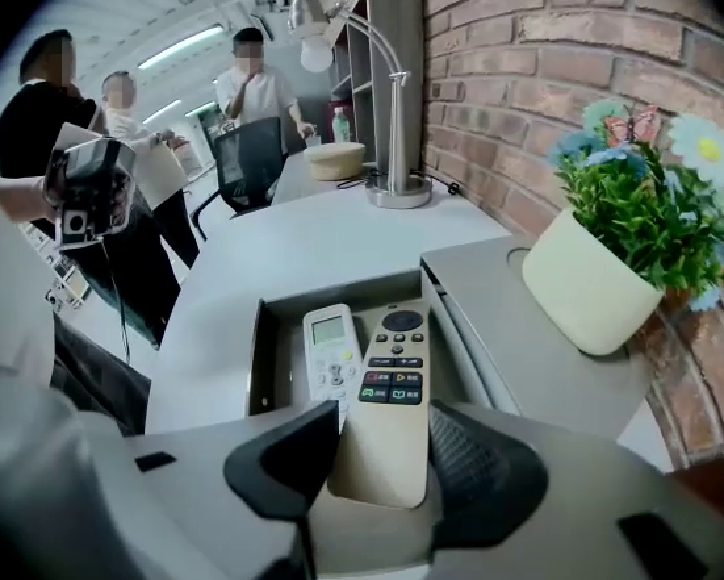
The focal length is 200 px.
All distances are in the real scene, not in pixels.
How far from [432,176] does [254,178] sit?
3.794 ft

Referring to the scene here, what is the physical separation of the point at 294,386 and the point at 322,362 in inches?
1.65

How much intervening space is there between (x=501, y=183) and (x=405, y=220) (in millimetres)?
194

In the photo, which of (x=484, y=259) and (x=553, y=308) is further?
(x=484, y=259)

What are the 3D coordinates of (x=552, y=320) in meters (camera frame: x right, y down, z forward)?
(0.167, 0.024, 0.131)

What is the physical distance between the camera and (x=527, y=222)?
10.42 inches

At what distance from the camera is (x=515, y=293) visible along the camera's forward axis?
15.9cm

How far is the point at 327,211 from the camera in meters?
0.42

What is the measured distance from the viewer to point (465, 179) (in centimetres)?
39.1

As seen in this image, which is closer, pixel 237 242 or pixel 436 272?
pixel 436 272

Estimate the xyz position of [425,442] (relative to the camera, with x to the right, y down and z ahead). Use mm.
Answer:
(33, 82, 87)

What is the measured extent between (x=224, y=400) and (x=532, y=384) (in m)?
0.28

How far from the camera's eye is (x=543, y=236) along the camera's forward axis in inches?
5.53

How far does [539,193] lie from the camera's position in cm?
22.6

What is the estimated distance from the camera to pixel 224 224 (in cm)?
46.9

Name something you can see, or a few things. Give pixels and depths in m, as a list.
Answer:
- grey container [260, 354]: 0.172 m
- white air-conditioner remote [327, 351]: 0.172 m

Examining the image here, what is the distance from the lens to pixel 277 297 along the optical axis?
8.14 inches

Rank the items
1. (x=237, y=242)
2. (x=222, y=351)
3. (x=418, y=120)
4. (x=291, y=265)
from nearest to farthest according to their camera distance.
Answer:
1. (x=222, y=351)
2. (x=291, y=265)
3. (x=237, y=242)
4. (x=418, y=120)
